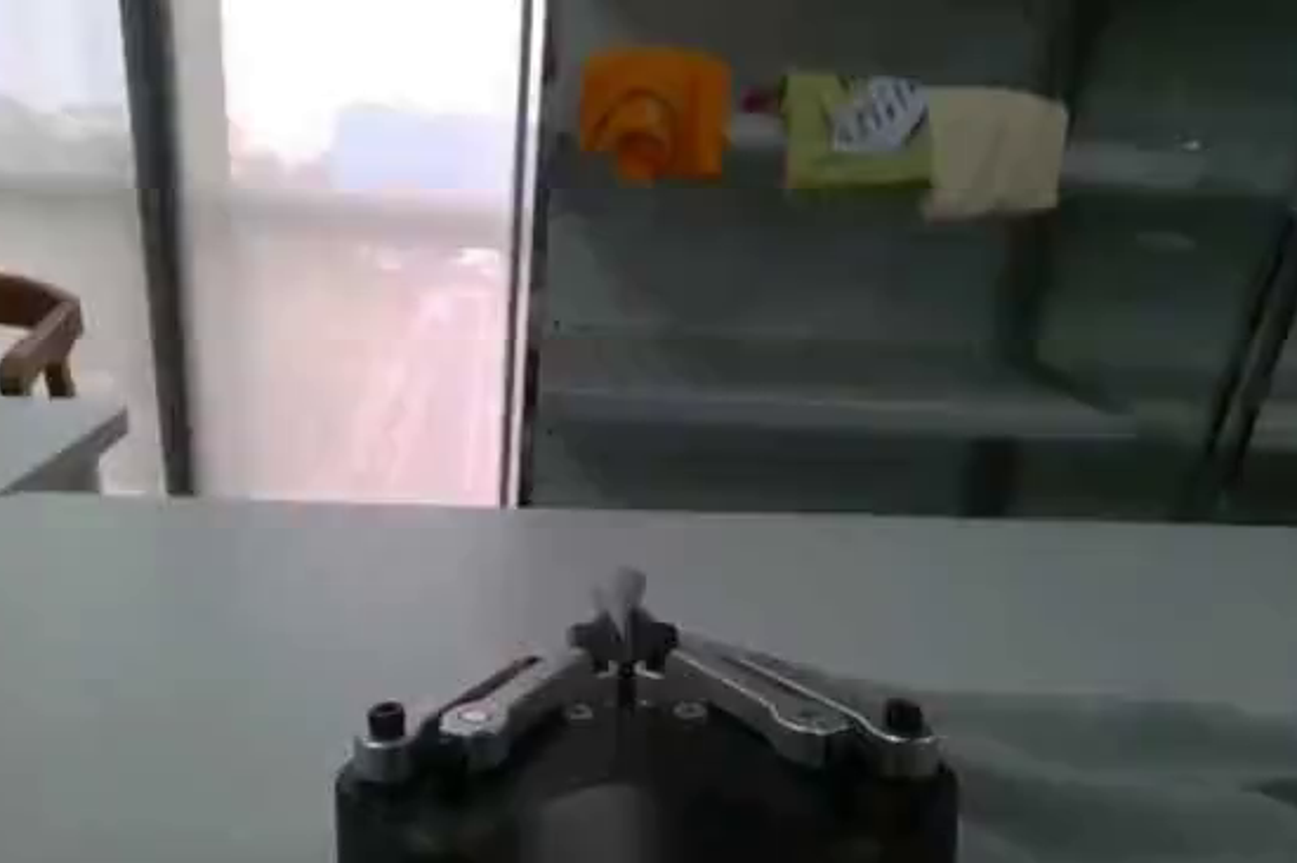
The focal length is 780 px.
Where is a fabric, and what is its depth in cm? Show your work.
Location: (656, 90)
Edges: (581, 115), (727, 115)
Size in pixels = 727 − 581 = 146 px
Physical size ≈ 18.1 cm
Depth = focal length × physical size / size in pixels = 780 × 18.1 / 146 = 96.7 cm
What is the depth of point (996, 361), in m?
1.446
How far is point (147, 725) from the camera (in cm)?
30.5
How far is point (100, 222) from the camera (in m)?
1.523
